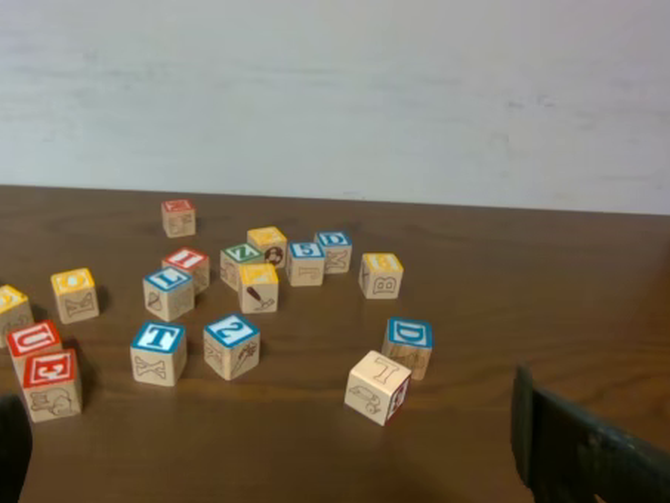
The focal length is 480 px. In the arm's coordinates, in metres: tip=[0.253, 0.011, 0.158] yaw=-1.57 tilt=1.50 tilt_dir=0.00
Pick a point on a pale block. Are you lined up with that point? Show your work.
Pale block: at (379, 377)
Going straight down, the gripper lands: below the picture
Error right in the picture ≈ 0.074 m
Error up in the picture ≈ 0.167 m
Picture right, in the arm's axes = (cos(yaw), sin(yaw)) = (cos(-1.57), sin(-1.57)) = (0.001, -1.000)
Picture up, in the arm's axes = (-sin(yaw), cos(yaw)) = (1.000, 0.001)
Move = error right × picture right + error up × picture up = 0.074 × (0.001, -1.000) + 0.167 × (1.000, 0.001) = (0.167, -0.074) m
Goal = tip + move = (0.253, 0.011) + (0.167, -0.074) = (0.420, -0.063) m
Length of the move = √(0.167² + (-0.074)²) = 0.183 m
Lined up (within 0.02 m)? 0.183 ≥ 0.02, so no
